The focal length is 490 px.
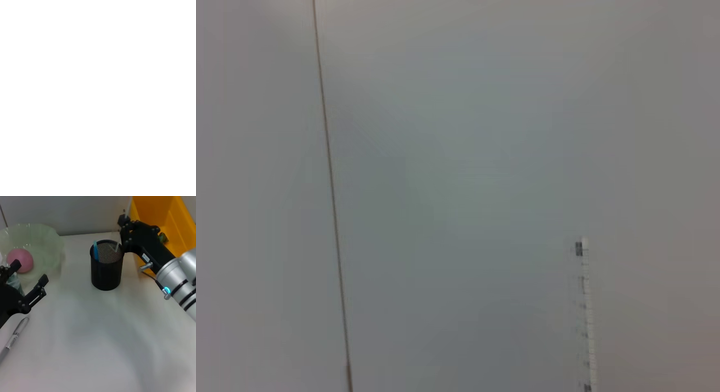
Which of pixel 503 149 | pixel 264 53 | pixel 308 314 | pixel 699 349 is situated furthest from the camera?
pixel 264 53

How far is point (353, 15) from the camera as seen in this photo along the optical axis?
53.8 cm

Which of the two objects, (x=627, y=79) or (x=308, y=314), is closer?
(x=627, y=79)

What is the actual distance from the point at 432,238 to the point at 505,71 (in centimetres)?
17.0

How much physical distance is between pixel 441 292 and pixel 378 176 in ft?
0.441

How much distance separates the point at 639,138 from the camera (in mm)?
391

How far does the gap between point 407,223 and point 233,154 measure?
26.2 centimetres

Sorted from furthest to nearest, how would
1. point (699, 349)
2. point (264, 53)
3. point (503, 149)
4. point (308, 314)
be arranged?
1. point (264, 53)
2. point (308, 314)
3. point (503, 149)
4. point (699, 349)

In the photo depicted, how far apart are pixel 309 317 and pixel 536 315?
248mm

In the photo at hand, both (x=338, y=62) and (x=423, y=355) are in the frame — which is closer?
(x=423, y=355)

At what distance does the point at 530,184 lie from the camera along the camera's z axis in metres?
0.428

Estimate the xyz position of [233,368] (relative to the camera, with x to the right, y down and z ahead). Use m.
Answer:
(-0.258, 0.193, 0.563)

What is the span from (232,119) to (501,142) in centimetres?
35.4

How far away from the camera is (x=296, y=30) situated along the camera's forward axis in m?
0.573

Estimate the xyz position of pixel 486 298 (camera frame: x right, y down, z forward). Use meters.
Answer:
(0.021, 0.089, 0.434)

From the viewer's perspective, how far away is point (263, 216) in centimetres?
56.6

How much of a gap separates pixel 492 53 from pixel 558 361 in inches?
10.90

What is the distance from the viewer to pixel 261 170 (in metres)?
0.574

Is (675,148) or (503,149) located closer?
(675,148)

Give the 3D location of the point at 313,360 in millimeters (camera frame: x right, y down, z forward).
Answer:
(-153, 167, 513)

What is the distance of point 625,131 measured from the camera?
39.7 cm

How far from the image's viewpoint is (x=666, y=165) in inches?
14.98

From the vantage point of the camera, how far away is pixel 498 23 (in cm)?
46.0
